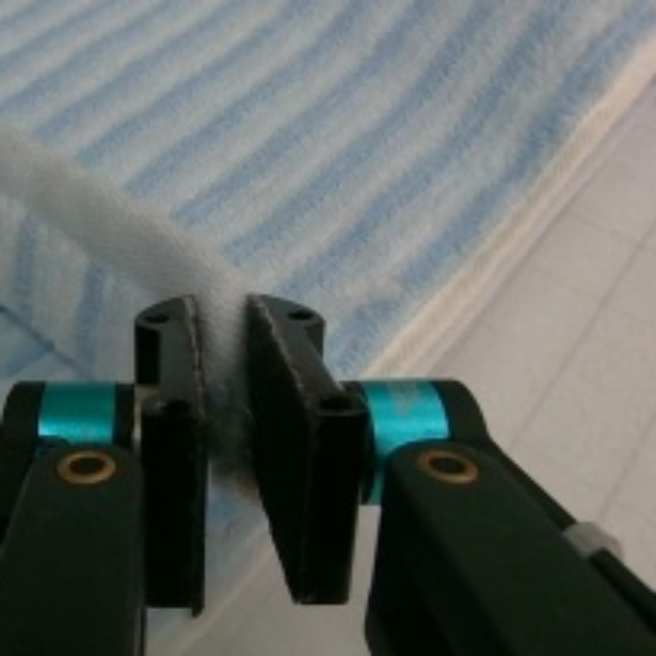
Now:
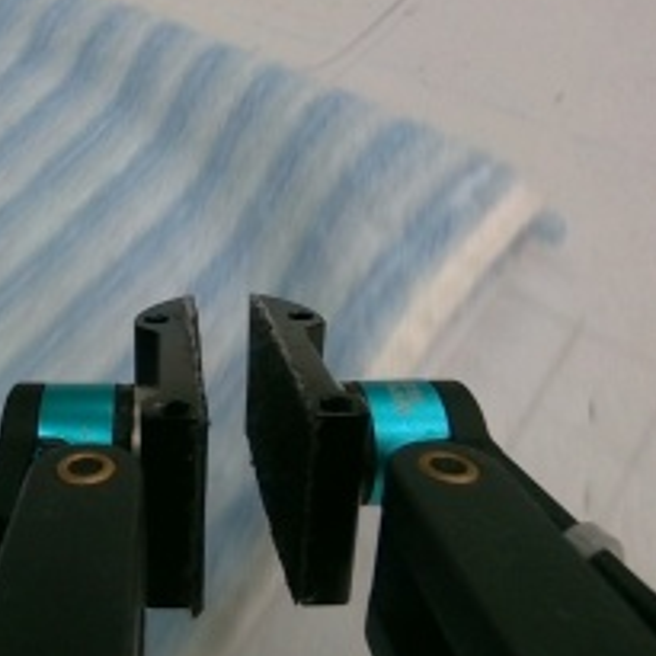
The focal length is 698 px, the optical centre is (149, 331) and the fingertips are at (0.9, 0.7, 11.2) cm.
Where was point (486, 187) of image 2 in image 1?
[637, 33]
